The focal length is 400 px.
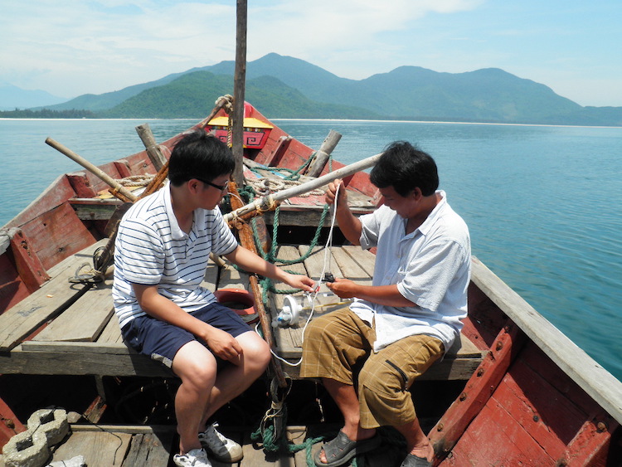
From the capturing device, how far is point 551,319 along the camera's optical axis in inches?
289

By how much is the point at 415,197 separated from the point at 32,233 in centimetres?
352

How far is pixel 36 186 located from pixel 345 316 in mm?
20519

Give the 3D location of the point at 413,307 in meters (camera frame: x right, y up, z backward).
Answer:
(0.57, -0.41, -2.25)

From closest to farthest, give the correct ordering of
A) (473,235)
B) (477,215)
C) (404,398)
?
1. (404,398)
2. (473,235)
3. (477,215)

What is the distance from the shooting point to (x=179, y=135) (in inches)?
268

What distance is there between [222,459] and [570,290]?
8429 millimetres

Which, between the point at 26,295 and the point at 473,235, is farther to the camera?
the point at 473,235

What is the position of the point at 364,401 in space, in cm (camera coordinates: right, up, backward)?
(27, -86, -206)

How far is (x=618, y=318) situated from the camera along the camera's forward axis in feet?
23.2

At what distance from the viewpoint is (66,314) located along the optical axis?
271 centimetres

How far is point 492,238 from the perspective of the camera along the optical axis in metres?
12.5

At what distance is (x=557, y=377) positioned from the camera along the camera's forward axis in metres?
2.15

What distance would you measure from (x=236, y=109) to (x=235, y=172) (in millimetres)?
639

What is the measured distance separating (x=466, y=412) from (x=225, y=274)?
7.52 ft

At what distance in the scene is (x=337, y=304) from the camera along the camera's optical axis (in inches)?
118

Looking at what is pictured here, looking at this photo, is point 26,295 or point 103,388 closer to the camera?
point 103,388

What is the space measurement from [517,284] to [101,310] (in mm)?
8417

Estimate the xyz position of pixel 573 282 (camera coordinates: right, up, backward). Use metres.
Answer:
(5.57, -1.04, -8.59)

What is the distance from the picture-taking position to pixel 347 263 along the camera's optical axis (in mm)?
3990

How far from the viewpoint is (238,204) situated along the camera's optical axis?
142 inches

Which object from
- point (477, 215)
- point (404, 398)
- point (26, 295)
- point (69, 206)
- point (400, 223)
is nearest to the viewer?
point (404, 398)

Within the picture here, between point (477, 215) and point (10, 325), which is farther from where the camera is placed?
point (477, 215)
